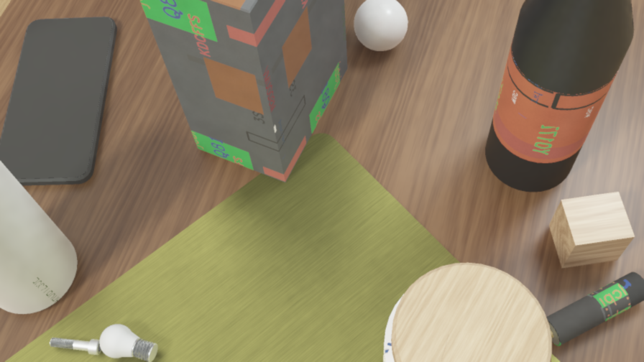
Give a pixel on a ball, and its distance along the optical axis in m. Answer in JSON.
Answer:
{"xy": [380, 24], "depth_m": 0.544}

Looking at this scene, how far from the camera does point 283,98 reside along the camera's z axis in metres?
0.461

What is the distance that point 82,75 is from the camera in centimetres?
57.2

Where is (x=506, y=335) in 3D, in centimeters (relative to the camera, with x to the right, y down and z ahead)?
(8.9, 7.4, 36.6)

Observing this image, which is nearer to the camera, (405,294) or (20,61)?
(405,294)

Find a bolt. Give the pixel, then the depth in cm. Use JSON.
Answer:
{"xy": [77, 345], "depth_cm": 47.2}

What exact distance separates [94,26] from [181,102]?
15.2 centimetres

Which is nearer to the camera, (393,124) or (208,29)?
(208,29)

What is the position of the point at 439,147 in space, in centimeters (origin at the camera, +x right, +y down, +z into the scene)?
(8.2, -2.3, 53.4)

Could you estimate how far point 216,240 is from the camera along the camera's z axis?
1.670ft

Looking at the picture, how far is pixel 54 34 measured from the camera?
0.593 metres

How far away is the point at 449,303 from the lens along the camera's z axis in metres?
0.375

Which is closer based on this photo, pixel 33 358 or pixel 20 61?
pixel 33 358

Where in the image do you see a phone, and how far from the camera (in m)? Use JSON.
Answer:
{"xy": [58, 100], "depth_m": 0.562}

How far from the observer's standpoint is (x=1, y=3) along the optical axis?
56.60 inches

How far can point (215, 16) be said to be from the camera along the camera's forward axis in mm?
388

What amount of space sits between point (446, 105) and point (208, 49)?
0.663ft

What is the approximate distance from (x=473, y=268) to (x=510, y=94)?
11.9 centimetres

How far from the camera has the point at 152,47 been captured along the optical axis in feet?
1.939

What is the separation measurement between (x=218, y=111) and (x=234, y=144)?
0.037 m

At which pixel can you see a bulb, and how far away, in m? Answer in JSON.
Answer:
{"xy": [126, 344], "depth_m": 0.460}
